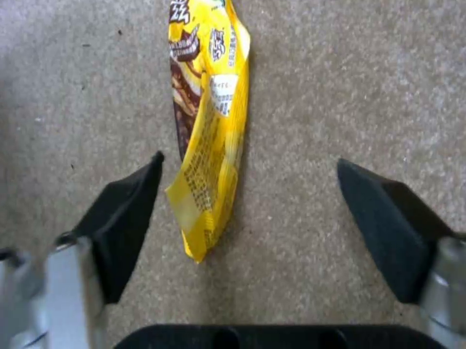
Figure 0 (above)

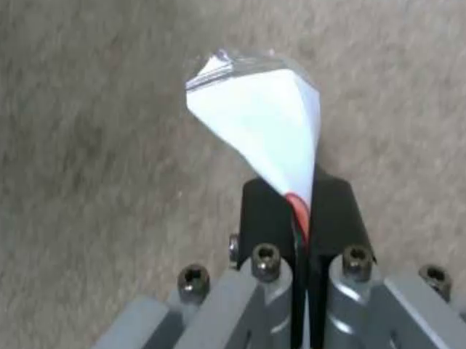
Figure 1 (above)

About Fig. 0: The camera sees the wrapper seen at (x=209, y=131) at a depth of 142 mm.
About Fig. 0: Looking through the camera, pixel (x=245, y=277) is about 146 mm away.
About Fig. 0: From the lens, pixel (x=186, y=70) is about 192 mm away.
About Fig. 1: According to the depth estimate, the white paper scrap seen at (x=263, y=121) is 122 mm from the camera.
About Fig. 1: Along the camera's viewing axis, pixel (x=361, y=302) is 87 mm out.
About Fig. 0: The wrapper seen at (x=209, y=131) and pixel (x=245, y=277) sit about 70 mm from each other.
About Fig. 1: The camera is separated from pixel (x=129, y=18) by 170 mm.
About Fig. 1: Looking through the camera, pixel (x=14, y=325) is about 173 mm away.
